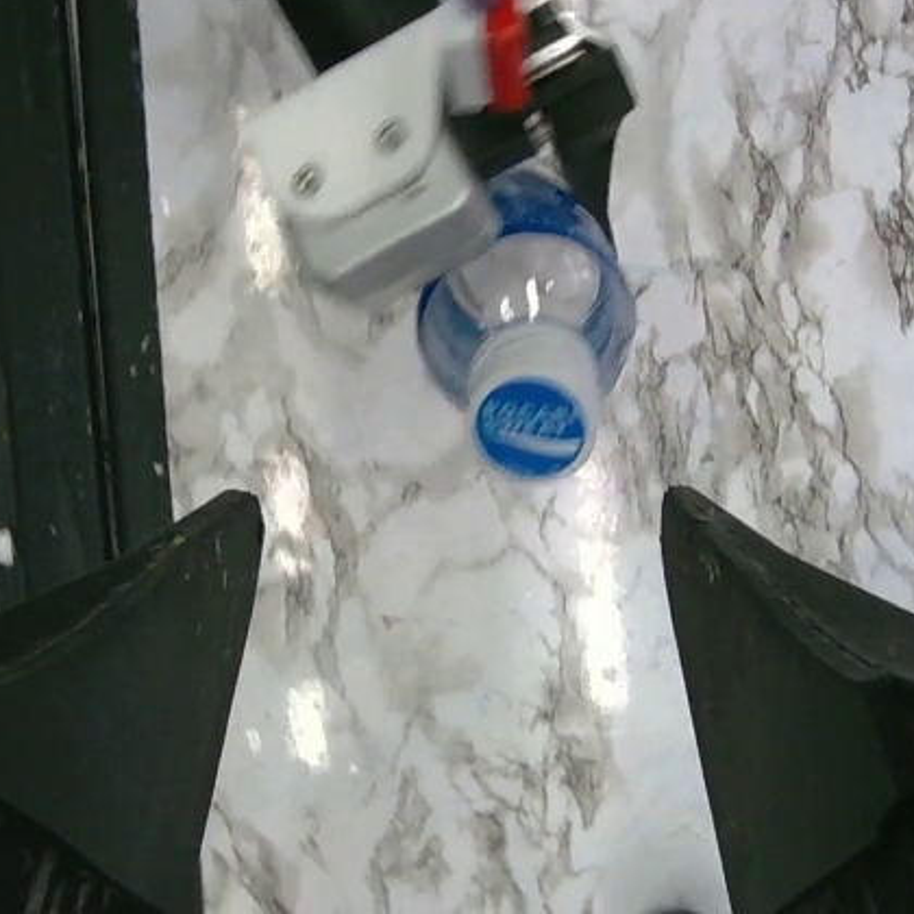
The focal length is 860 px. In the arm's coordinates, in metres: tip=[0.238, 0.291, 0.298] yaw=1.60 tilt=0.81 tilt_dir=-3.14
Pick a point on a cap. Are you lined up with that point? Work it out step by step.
Cap: at (534, 427)
Spot straight below the gripper: (469, 399)
Error right in the picture ≈ 0.016 m
Error up in the picture ≈ 0.011 m, after correcting for the viewing angle (in raw pixels, the point is below the landing spot)
Picture right, in the arm's axes = (cos(yaw), sin(yaw)) = (cos(1.60), sin(1.60)) = (-0.029, 1.000)
Picture up, in the arm's axes = (-sin(yaw), cos(yaw)) = (-1.000, -0.029)
Move = error right * picture right + error up * picture up = 0.016 * (-0.029, 1.000) + 0.011 * (-1.000, -0.029) = (-0.011, 0.016) m
Target = tip + move = (0.238, 0.291) + (-0.011, 0.016) = (0.227, 0.307) m
Length of the move = sqrt((-0.011)^2 + 0.016^2) = 0.019 m
Lined up (within 0.02 m)? 0.019 < 0.02, so yes
